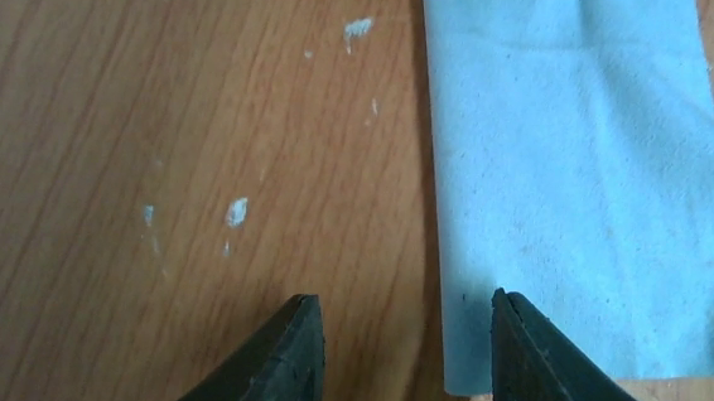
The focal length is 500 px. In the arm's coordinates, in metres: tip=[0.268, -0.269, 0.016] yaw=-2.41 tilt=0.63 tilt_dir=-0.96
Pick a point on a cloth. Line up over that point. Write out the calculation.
Cloth: at (584, 151)
Going straight down, the gripper lands at: (403, 317)
Gap right in the image ~ 0.041 m
Gap up in the image ~ 0.036 m
Image right, in the arm's axes = (cos(yaw), sin(yaw)) = (cos(-2.41), sin(-2.41)) = (-0.744, -0.668)
Image up, in the arm's axes = (-sin(yaw), cos(yaw)) = (0.668, -0.744)
Move = gap right * image right + gap up * image up = 0.041 * (-0.744, -0.668) + 0.036 * (0.668, -0.744) = (-0.006, -0.054) m
Goal = tip + move = (0.268, -0.269) + (-0.006, -0.054) = (0.262, -0.323) m
Length of the move = sqrt((-0.006)**2 + (-0.054)**2) = 0.054 m
Lined up before moving (within 0.02 m)? 0.054 >= 0.02, so no
